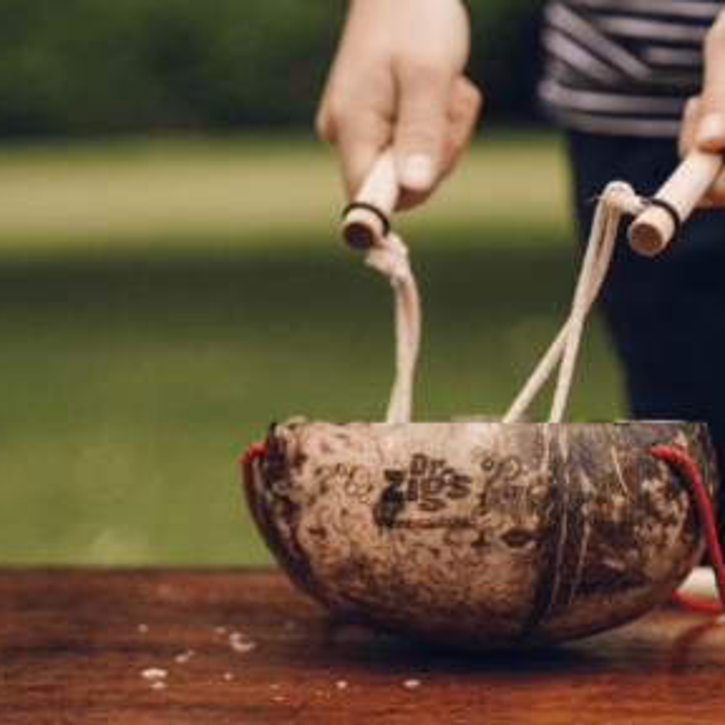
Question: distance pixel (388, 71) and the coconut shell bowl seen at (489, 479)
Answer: around 0.164 meters

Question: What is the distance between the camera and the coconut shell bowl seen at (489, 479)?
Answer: around 0.659 meters

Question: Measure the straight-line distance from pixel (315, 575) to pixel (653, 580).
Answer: around 0.096 meters

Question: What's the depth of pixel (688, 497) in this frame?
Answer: around 0.689 meters

